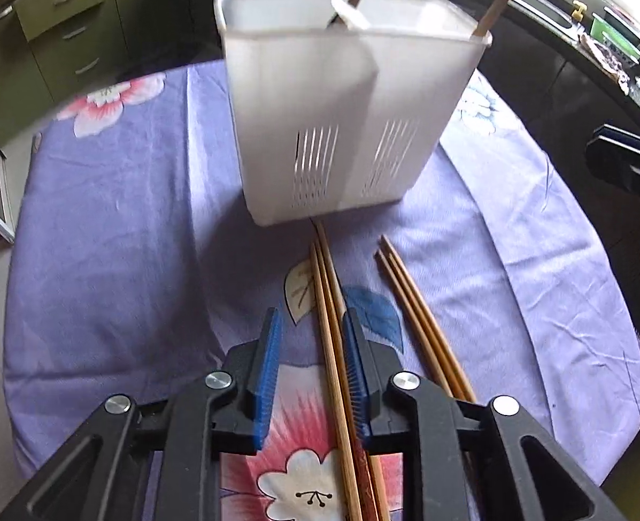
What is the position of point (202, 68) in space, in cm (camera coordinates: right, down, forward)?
(-14.2, -23.1, 33.2)

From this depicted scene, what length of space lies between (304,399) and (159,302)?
119 mm

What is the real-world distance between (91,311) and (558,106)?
0.893 m

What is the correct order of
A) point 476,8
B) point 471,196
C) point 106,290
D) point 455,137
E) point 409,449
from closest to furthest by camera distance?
point 409,449 < point 106,290 < point 471,196 < point 455,137 < point 476,8

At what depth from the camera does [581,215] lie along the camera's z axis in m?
0.300

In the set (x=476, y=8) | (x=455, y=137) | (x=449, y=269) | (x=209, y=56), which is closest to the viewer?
(x=449, y=269)

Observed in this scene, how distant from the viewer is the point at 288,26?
0.148m

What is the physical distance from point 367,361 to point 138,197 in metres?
0.243

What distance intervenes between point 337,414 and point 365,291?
0.089 metres

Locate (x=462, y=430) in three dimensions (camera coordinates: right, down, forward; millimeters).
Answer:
(35, 42, 67)

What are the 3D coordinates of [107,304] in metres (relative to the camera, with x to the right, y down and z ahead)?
(-0.156, 0.035, 0.205)

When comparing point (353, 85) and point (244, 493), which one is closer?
point (353, 85)

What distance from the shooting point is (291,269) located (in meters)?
0.234

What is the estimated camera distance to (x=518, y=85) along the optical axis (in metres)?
0.597

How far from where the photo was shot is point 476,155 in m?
0.312

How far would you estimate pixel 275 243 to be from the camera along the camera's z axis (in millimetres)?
242

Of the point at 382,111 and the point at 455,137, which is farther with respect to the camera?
the point at 455,137

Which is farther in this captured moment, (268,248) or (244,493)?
(268,248)

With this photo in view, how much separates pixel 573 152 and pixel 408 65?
74.8 centimetres

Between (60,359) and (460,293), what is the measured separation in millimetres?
312

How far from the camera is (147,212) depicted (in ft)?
0.793

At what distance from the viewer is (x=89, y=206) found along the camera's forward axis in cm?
23.8

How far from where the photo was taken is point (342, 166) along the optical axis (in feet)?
0.667
